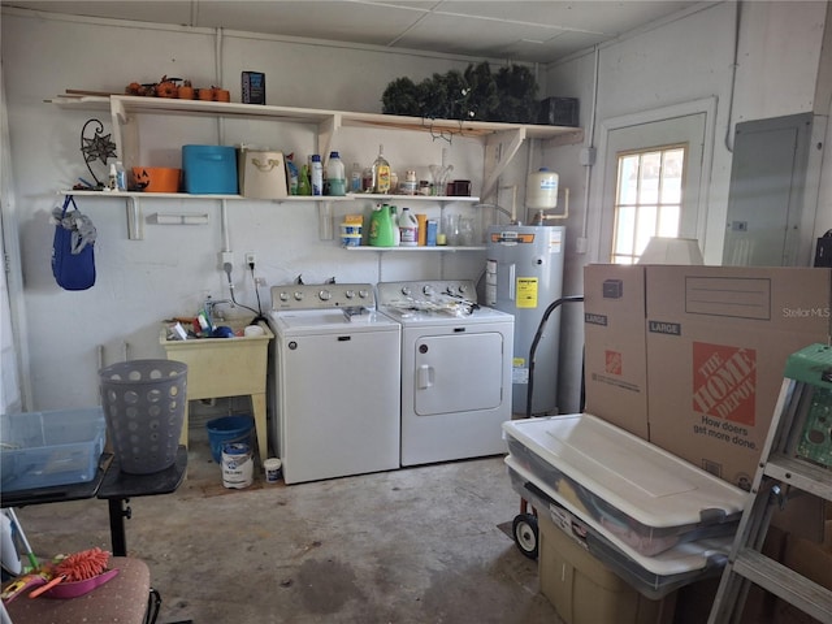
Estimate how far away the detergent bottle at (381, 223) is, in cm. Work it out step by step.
Opposite edges: (381, 204), (381, 247)
True span ~ 28.0 cm
Span in the image = 247 - 204 = 43 px
Focal length ~ 580 px
Distance from the camera = focal length * true span / span in the image = 580 * 28.0 / 43 = 377.7 cm
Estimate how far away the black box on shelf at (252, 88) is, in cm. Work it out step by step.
Opposite edges: (253, 71), (253, 104)
True span ~ 19.1 cm
Span in the image = 104 - 71 = 33 px
Distance from the camera = focal length * true span / span in the image = 580 * 19.1 / 33 = 335.7 cm
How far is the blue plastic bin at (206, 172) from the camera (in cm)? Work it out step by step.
Opposite edges: (182, 169), (238, 169)
True span ~ 32.1 cm
Span in the image = 238 - 182 = 56 px
Distance from the camera = focal length * true span / span in the image = 580 * 32.1 / 56 = 332.5 cm
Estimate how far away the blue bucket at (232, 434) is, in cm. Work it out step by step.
Opposite edges: (219, 417), (219, 463)
True span ~ 27.5 cm
Span in the image = 463 - 417 = 46 px
Distance from the camera = focal length * true span / span in the image = 580 * 27.5 / 46 = 346.7 cm
